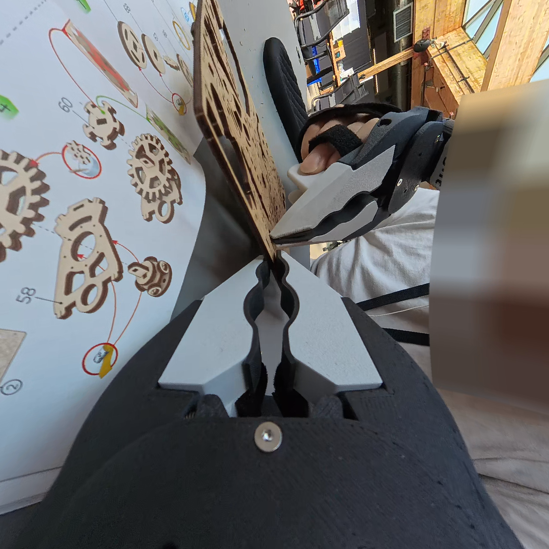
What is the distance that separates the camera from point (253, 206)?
0.388 feet

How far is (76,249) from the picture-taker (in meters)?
0.069

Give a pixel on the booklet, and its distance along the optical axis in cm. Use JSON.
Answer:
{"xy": [88, 208], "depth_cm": 7.2}

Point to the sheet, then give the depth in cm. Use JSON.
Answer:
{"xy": [238, 148], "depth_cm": 11.2}

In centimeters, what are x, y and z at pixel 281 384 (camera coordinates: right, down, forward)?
(0.7, 9.1, 19.1)

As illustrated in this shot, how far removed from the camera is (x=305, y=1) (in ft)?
12.014

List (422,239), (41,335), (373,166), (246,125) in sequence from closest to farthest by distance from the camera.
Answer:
(41,335), (246,125), (373,166), (422,239)

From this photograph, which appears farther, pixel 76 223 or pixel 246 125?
pixel 246 125

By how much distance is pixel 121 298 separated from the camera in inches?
3.15

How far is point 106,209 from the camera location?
7.6 cm

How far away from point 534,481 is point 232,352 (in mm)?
334

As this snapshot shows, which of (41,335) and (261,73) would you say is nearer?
(41,335)

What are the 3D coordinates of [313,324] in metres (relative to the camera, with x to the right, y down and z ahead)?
(0.014, 0.018, 0.083)

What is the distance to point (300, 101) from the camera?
401 millimetres

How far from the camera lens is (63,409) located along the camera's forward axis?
0.218 feet

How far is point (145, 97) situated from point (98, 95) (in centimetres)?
4.5

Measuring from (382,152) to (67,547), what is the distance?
7.70 inches

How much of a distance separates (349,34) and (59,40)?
21.461 ft

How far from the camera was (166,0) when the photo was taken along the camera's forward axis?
14.3 centimetres
